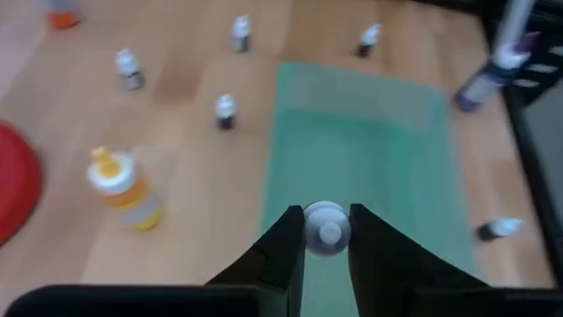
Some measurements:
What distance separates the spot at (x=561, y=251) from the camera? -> about 338 mm
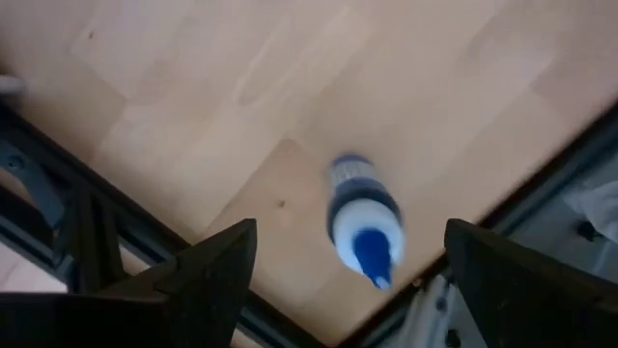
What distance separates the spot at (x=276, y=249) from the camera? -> about 228 mm
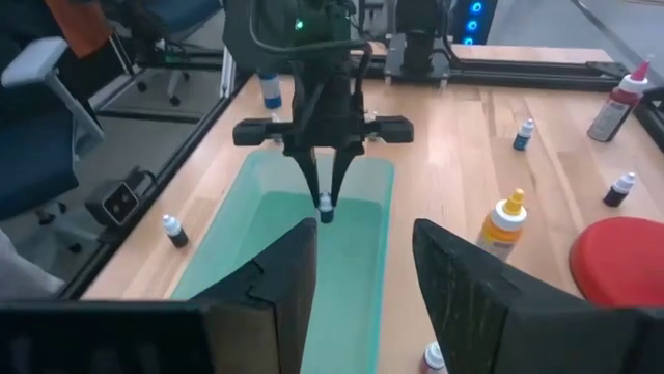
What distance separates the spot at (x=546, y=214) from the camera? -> about 426 mm
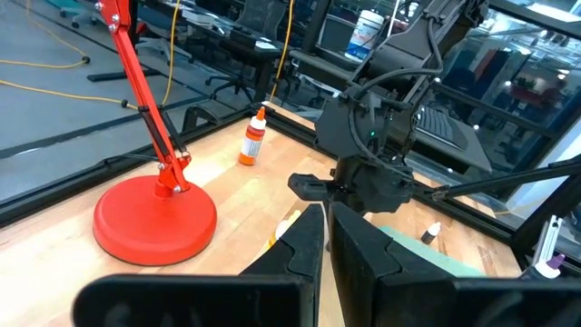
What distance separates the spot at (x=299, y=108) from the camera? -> about 3432 mm
